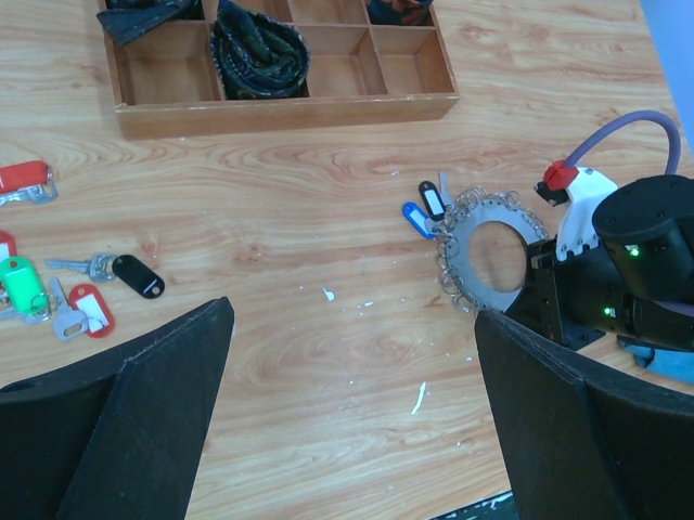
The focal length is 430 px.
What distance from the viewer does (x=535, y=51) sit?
23.51 inches

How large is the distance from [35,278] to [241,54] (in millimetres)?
256

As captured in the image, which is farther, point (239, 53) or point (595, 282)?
point (239, 53)

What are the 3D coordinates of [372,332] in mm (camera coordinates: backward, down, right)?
(-424, 68, 19)

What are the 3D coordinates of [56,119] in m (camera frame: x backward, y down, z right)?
(-0.376, -0.130, -0.267)

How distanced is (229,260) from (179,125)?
0.133 metres

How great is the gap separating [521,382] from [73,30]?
49.4 centimetres

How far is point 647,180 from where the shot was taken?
0.269m

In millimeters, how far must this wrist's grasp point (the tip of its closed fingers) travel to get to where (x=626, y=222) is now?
202

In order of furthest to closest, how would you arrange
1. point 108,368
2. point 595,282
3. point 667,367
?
point 667,367 → point 595,282 → point 108,368

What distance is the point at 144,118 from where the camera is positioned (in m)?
0.365

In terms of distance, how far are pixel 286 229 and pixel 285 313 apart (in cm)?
8.4

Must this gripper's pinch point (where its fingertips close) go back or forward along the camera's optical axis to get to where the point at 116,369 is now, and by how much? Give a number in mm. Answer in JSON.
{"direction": "back", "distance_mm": 64}

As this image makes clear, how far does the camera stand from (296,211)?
1.405ft

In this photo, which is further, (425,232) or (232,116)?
(425,232)

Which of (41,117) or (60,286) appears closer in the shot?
(60,286)

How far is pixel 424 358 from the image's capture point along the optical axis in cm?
43.5

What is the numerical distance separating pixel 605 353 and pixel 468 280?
0.679ft

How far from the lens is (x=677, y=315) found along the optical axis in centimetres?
27.1

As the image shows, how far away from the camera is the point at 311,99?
40.8cm

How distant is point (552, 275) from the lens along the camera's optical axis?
13.64 inches

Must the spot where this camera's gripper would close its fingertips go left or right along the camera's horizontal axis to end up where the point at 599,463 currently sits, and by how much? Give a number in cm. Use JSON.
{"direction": "right", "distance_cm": 4.4}

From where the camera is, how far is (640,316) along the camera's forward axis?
0.972ft

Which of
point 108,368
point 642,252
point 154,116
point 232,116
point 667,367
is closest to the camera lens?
point 108,368

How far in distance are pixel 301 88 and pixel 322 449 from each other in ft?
1.117

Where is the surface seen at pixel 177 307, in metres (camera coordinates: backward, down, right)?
(-0.373, 0.038, -0.156)

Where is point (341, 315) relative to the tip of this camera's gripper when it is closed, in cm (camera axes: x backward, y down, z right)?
(-26.9, 3.3, -1.2)
